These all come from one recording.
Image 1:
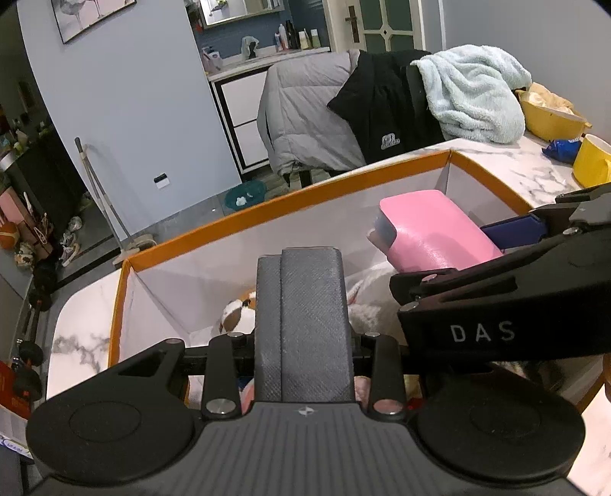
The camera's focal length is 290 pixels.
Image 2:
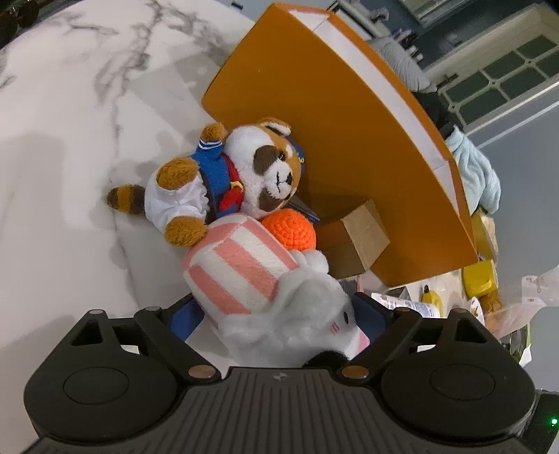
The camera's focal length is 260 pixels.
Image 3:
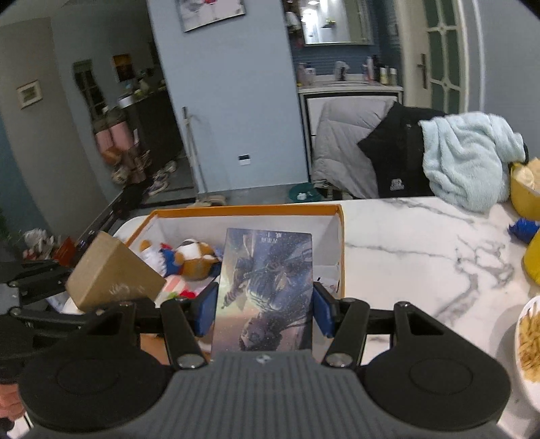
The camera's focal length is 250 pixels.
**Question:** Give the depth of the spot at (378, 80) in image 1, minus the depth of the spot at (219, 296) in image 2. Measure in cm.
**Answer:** 49.7 cm

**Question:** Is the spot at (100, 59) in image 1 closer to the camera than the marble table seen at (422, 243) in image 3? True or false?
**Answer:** false

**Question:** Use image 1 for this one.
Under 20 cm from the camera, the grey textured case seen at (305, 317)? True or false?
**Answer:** true

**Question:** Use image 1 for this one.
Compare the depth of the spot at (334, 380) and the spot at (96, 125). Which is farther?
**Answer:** the spot at (96, 125)

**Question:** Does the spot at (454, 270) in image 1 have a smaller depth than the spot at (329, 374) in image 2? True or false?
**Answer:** false

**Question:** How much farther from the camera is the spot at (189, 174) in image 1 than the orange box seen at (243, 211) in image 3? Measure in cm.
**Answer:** 124.8 cm

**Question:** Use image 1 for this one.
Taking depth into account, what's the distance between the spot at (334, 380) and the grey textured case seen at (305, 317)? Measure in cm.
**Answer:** around 2.3 cm

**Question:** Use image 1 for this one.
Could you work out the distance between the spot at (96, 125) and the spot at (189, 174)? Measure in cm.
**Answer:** around 67.4 cm

